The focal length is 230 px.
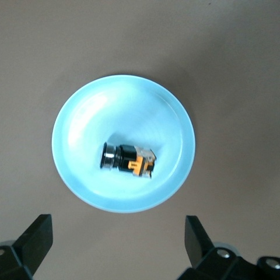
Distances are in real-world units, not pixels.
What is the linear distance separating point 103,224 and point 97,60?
9.31 inches

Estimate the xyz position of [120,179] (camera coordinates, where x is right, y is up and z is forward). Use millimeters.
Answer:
(-28, -56, 317)

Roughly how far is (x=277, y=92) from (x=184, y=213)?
0.211 metres

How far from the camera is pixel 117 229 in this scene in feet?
1.130

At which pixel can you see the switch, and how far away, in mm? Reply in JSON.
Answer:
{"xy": [128, 160], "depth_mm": 274}

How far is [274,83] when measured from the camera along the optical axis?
0.968ft

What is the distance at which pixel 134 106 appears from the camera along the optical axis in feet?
0.948

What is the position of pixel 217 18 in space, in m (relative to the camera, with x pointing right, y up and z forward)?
(0.092, 0.145, 0.273)

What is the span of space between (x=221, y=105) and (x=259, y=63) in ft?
0.222

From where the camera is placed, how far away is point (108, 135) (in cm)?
29.9

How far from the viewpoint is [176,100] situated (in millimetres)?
281

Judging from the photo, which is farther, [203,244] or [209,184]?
[209,184]

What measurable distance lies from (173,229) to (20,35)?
33.9 cm

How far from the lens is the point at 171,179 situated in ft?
1.038

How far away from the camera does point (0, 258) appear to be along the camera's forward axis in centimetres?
9.8

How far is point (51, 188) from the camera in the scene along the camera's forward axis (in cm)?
32.3

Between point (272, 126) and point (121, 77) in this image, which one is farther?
point (272, 126)

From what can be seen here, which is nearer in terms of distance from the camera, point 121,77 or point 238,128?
point 121,77
